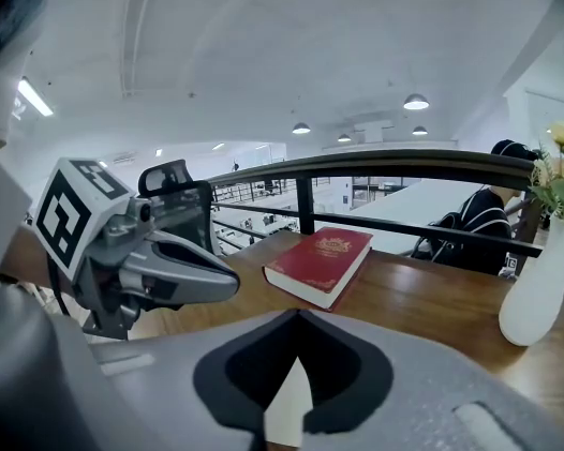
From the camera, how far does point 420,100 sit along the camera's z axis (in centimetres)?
183.3

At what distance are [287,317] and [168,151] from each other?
4.79m

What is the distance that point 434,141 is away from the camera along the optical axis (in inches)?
134.41

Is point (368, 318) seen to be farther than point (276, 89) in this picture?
No

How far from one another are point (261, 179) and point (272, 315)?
0.77 m

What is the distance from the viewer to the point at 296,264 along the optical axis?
331 mm

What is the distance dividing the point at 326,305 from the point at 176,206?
920 mm

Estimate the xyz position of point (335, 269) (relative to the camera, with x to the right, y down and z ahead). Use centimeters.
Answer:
(10.0, 8.4, 29.0)

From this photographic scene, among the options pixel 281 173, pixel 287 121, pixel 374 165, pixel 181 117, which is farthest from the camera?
pixel 287 121

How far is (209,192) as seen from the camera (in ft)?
2.82

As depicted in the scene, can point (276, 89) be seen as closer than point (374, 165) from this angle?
No

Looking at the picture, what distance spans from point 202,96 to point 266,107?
1.69 m

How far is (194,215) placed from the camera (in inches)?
33.56

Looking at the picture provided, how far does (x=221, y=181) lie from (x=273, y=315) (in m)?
1.11

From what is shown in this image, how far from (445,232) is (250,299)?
53.5cm

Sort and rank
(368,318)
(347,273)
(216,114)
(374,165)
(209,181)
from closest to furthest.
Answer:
(368,318)
(347,273)
(374,165)
(209,181)
(216,114)

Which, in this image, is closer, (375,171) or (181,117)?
(375,171)

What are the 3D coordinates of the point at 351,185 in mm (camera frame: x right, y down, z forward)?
(2692, -1586, 5902)

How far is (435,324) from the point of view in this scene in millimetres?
163

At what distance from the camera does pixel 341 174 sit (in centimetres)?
49.6

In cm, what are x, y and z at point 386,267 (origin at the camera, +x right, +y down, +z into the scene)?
(24.8, 10.0, 33.1)

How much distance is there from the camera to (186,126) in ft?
9.90

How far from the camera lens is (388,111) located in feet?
11.28
